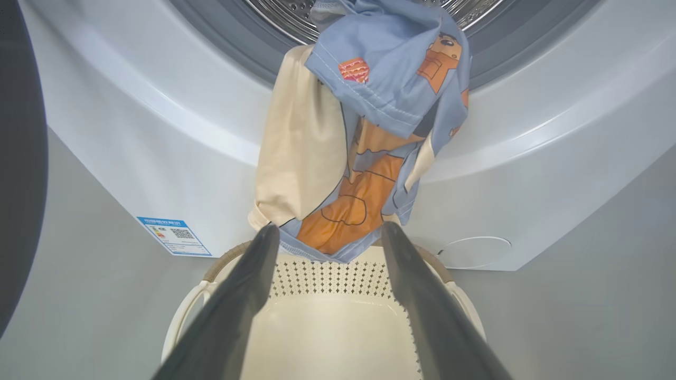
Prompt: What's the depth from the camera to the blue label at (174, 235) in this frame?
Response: 37.8 centimetres

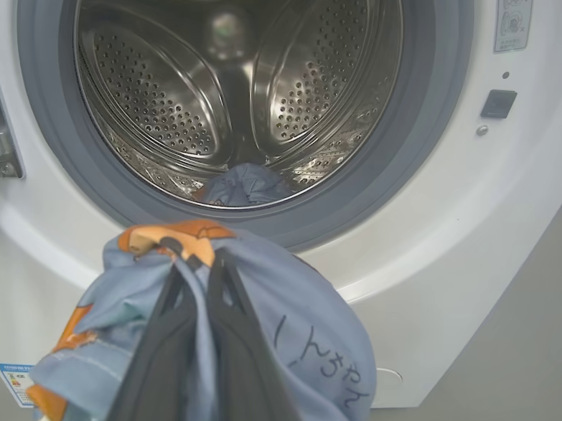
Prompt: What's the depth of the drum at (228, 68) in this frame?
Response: 56.8 centimetres

